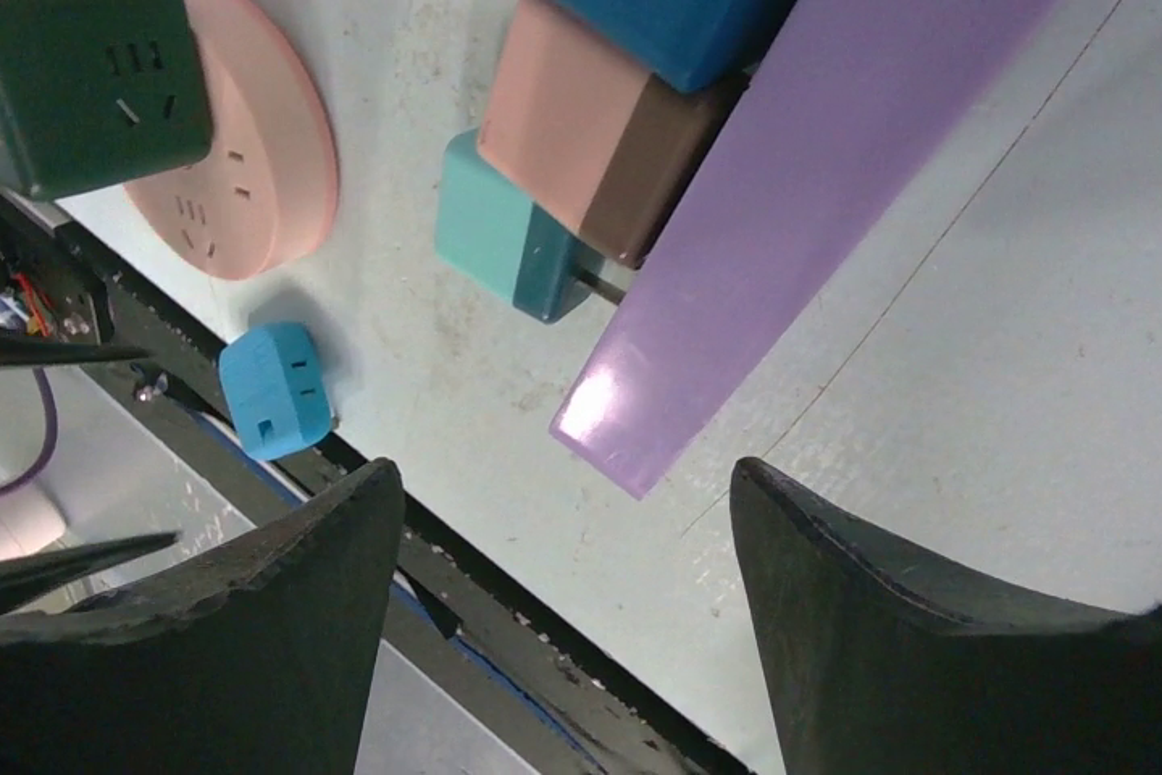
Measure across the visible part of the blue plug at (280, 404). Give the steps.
Physical size ≈ 5.7 cm
Endpoints: (255, 327), (295, 450)
Size in pixels = √((295 − 255)² + (450 − 327)²) = 129 px
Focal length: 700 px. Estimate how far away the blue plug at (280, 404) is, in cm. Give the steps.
Distance = focal length × physical size / size in pixels = 700 × 5.7 / 129 = 30.9 cm
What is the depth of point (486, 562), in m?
0.33
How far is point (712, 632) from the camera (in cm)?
26.8
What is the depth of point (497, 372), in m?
0.26
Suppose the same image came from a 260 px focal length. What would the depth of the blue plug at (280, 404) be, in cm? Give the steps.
Distance = focal length × physical size / size in pixels = 260 × 5.7 / 129 = 11.5 cm
